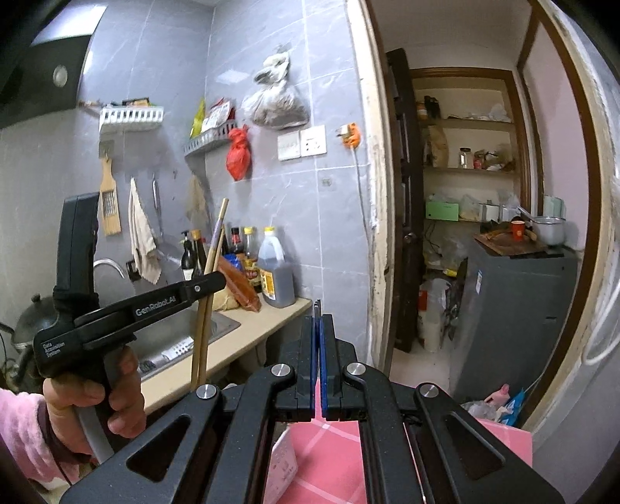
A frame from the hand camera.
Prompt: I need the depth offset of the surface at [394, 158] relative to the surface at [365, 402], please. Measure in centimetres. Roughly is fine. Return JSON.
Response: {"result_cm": 53}

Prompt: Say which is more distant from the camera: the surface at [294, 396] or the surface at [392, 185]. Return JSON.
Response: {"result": "surface at [392, 185]"}

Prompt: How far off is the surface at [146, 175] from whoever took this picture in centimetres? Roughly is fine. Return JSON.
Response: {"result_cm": 72}

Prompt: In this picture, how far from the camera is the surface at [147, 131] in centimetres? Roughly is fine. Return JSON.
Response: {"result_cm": 67}

